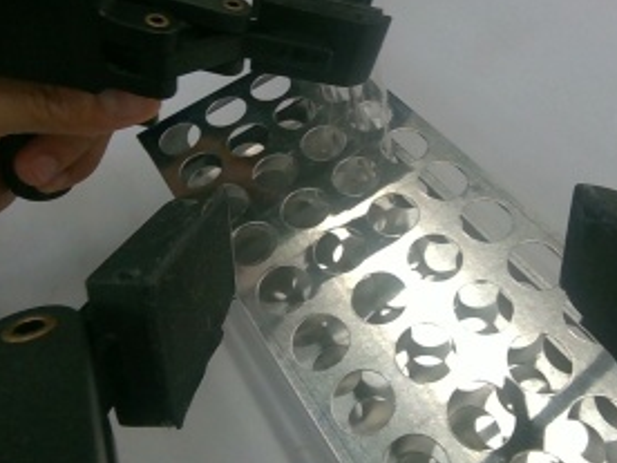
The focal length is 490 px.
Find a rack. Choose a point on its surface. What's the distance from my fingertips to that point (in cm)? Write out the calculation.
Where the fingertips would meet: pixel (402, 249), depth ≈ 11.2 cm
Rack: pixel (383, 289), depth ≈ 16.0 cm
Forward = object depth - fingertip depth = 16.0 - 11.2 = 4.8 cm
Right of the fingertips ≈ -0.2 cm
Down from the fingertips ≈ 1.6 cm
Total distance = sqrt(forward^2 + right^2 + down^2) = sqrt(4.8^2 + (-0.2)^2 + 1.6^2) = 5.1 cm
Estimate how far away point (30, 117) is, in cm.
13.1
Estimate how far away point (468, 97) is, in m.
0.307
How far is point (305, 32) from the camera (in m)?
0.142
